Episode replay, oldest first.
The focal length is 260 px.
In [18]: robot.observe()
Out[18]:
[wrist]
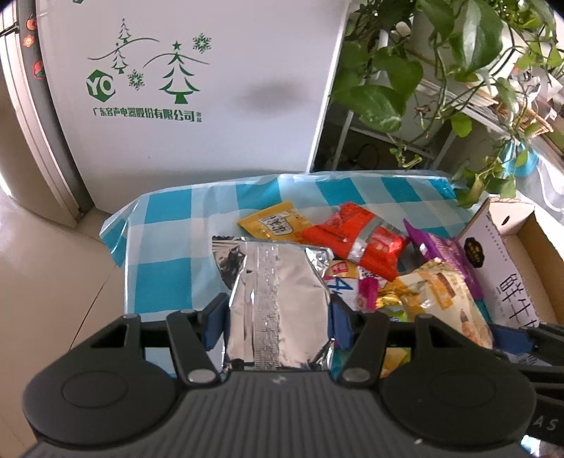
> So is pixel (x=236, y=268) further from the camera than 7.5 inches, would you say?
No.
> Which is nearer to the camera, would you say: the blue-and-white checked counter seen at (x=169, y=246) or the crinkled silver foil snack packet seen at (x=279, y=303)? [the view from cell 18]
the crinkled silver foil snack packet
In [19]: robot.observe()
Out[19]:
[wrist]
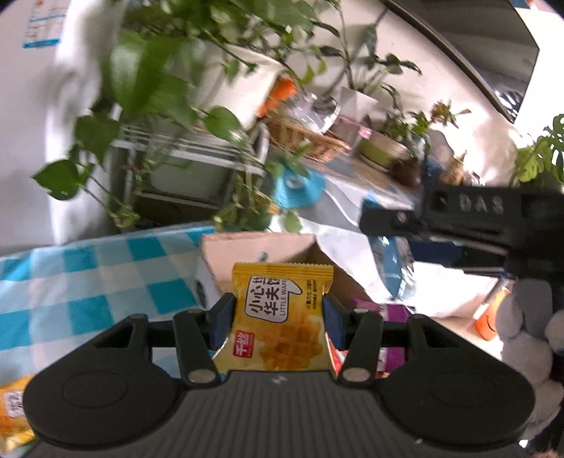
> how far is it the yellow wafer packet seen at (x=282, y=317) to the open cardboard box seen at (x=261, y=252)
Best guess: 9.2 inches.
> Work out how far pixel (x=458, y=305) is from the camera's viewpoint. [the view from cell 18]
Approximately 5.3 inches.
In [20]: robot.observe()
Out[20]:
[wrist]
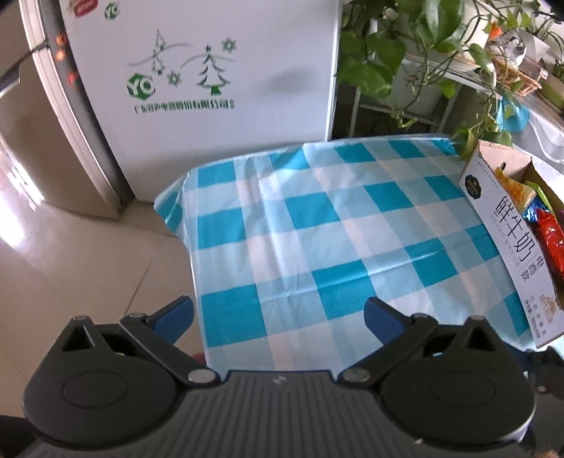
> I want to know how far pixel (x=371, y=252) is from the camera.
Its depth is about 10.8 inches.
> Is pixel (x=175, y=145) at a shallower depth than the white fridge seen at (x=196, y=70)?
No.
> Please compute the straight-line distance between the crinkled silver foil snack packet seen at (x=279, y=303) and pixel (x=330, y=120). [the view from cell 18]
Around 21.2 inches.
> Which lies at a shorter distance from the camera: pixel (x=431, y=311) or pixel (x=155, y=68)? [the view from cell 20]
Going with pixel (x=431, y=311).
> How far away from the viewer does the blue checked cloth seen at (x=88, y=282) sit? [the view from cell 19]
The camera is 10.8 inches from the blue checked cloth seen at (x=88, y=282).
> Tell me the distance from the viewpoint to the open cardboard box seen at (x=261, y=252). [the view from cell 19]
Looks like 14.1 inches.
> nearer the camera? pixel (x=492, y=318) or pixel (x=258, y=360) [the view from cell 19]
The closer one is pixel (x=258, y=360).
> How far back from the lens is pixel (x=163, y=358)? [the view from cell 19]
It's 9.2 inches away.
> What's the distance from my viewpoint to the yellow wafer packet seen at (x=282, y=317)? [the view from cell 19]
It's about 4.9 inches away.
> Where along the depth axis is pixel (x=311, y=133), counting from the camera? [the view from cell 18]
11.9 inches, roughly.
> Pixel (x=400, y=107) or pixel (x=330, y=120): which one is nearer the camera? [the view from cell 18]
The closer one is pixel (x=400, y=107).
